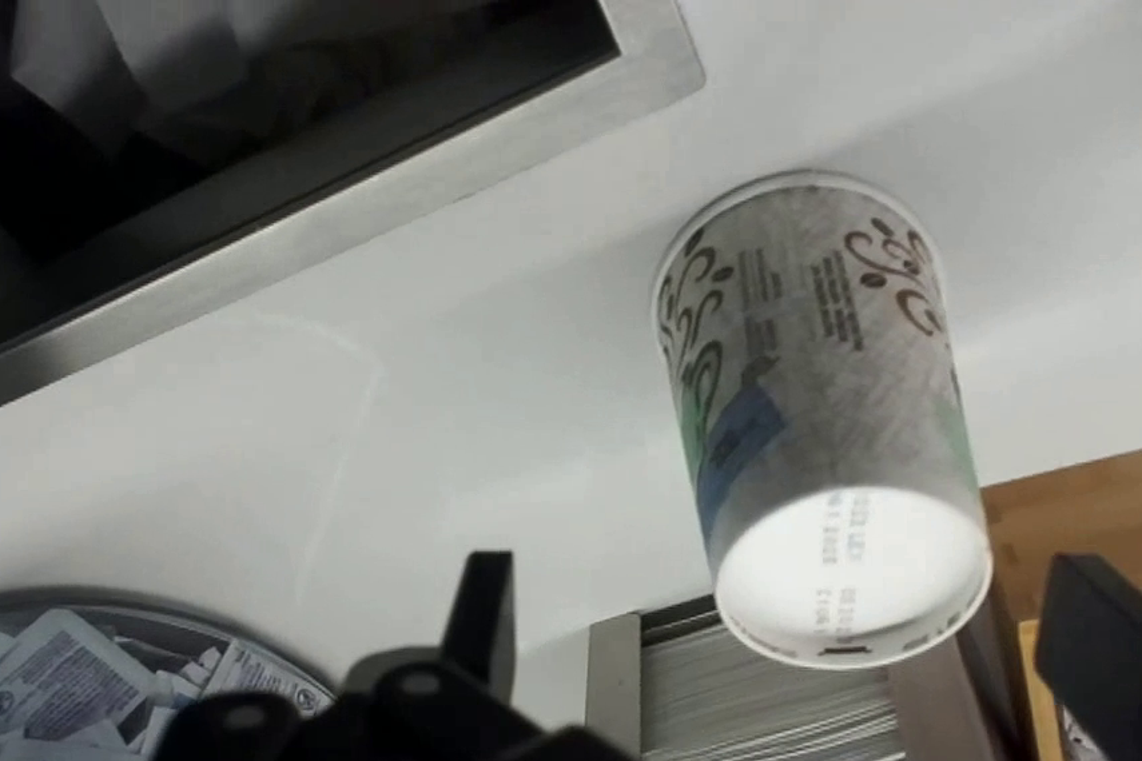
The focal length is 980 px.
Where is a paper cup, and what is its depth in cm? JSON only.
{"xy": [800, 291], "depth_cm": 24.1}
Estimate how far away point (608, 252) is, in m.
0.29
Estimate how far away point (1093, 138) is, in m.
0.26
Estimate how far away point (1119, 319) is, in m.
0.30
